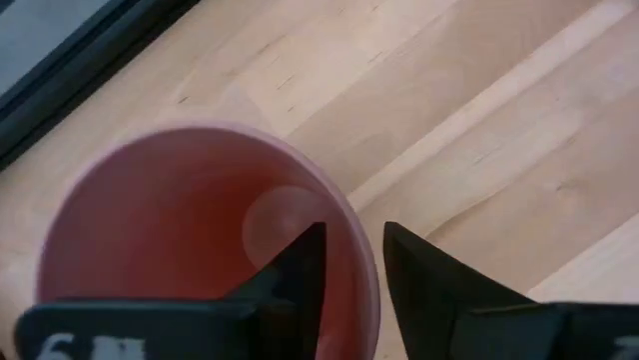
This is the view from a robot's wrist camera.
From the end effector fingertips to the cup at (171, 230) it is 0.075 m.
